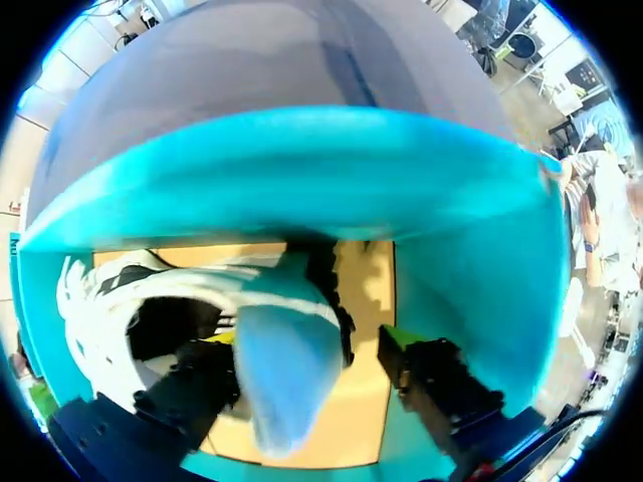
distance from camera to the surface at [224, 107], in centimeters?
Roughly 17.0 cm.

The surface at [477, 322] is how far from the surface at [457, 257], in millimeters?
Roughly 31 mm.

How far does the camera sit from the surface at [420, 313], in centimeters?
Roughly 11.7 cm.

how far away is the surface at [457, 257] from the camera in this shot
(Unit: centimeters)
Roughly 8.0 cm.

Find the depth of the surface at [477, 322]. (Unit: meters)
Roughly 0.063 m.

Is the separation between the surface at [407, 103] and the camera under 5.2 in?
No.

